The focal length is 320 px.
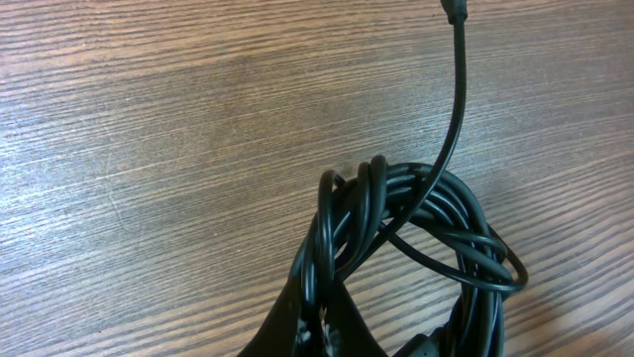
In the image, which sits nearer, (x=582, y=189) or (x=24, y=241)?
(x=24, y=241)

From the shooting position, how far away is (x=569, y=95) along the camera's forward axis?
0.788 ft

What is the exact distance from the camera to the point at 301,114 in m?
0.185

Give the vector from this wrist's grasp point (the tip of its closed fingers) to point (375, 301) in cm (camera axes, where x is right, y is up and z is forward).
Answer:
(3.7, -4.2, 10.3)

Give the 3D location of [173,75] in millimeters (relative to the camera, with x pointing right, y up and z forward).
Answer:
(-75, 54, 167)

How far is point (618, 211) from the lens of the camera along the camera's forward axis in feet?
0.835

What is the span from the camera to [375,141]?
0.198 meters

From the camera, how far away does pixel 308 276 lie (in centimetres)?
8.5

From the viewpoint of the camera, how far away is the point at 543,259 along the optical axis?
23.4 cm

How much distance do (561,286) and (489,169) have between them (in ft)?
0.360

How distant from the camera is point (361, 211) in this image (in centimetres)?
9.7

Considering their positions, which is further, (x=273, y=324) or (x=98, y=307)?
(x=98, y=307)

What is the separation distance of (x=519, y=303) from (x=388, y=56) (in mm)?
196

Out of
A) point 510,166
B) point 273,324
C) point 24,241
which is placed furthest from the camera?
point 510,166

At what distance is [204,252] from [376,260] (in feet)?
0.332

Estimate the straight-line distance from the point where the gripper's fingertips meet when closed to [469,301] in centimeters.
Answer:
5.7

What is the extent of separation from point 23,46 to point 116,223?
9.3 cm

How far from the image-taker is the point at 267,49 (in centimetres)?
18.0

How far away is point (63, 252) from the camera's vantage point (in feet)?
0.507

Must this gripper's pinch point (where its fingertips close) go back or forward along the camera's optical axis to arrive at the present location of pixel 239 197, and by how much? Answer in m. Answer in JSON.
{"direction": "forward", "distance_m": 0.081}

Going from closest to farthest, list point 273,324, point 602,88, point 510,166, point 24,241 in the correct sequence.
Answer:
point 273,324, point 24,241, point 510,166, point 602,88

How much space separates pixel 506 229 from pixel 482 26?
14.2cm

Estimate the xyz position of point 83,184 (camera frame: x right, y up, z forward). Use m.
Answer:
(-0.115, -0.003, 0.157)

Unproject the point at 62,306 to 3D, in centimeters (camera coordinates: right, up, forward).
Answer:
(-12.4, -6.2, 15.5)

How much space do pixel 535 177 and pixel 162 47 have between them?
257mm

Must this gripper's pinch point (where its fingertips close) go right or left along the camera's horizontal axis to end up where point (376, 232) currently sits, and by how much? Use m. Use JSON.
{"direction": "right", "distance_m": 0.021}
